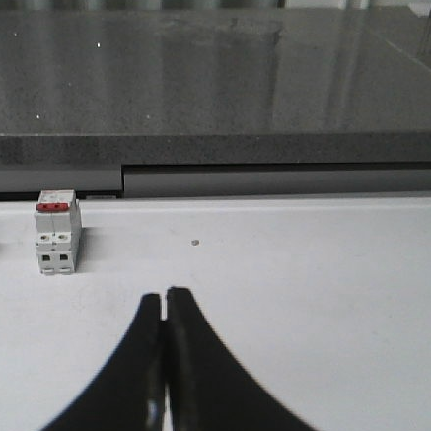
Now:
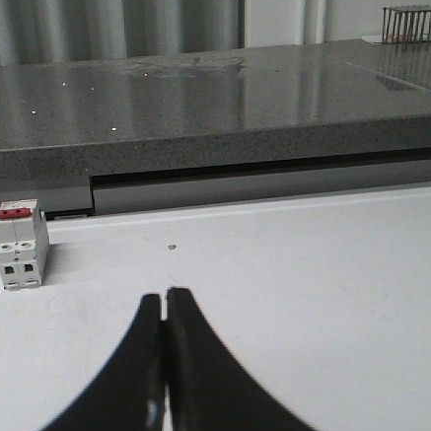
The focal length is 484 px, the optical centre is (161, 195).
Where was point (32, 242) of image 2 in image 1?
[68, 234]
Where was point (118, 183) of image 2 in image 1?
[148, 169]
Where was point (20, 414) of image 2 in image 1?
[57, 403]
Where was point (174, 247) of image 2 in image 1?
[197, 242]
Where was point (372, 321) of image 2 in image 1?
[373, 343]
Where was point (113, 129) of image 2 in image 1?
[148, 117]
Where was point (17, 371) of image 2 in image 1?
[54, 360]
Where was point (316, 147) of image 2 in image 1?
[344, 153]
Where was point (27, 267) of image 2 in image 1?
[62, 257]
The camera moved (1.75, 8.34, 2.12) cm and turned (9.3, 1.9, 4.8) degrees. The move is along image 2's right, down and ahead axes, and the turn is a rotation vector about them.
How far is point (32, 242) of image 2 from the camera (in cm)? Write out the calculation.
Match in image 1: (68, 234)
Lens distortion: small
Corrected for the turn = (68, 234) rotated by (-9.3, -1.9, -4.8) degrees = (55, 324)
Parallax in y = 324 − 242 = 82 px
Pixels from centre = 324 − 195 = 129 px
Depth = (focal length × move down − pixels from centre × move ahead) ÷ parallax = (484 × 8.34 − 129 × 2.12) ÷ 82 = (4036.56 − 273.48) ÷ 82 = 3763.08 ÷ 82 = 45.9 cm
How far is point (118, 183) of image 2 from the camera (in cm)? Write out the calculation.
Match in image 1: (148, 169)
Lens distortion: small
Corrected for the turn = (148, 169) rotated by (-9.3, -1.9, -4.8) degrees = (133, 250)
Parallax in y = 250 − 183 = 67 px
Pixels from centre = 250 − 195 = 55 px
Depth = (focal length × move down − pixels from centre × move ahead) ÷ parallax = (484 × 8.34 − 55 × 2.12) ÷ 67 = (4036.56 − 116.6) ÷ 67 = 3919.96 ÷ 67 = 58.5 cm
